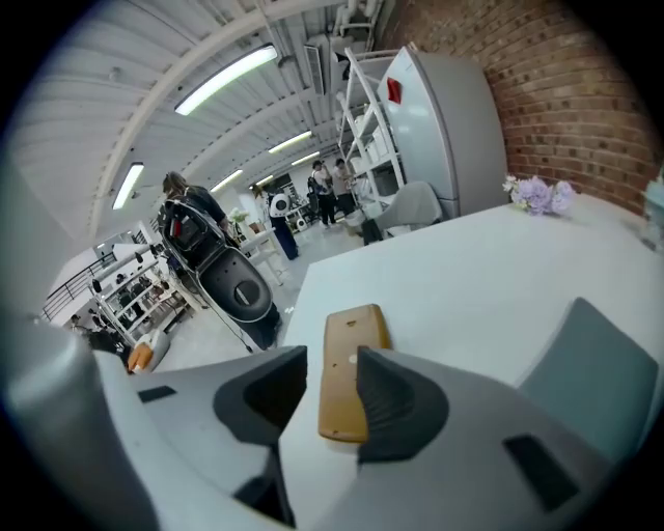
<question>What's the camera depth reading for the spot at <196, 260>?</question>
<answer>859 mm</answer>
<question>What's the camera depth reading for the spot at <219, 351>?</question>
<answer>1443 mm</answer>
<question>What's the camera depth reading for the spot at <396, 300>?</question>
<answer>231 mm</answer>
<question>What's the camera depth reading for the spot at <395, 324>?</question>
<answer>197 mm</answer>
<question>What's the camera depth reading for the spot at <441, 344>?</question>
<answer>144 mm</answer>
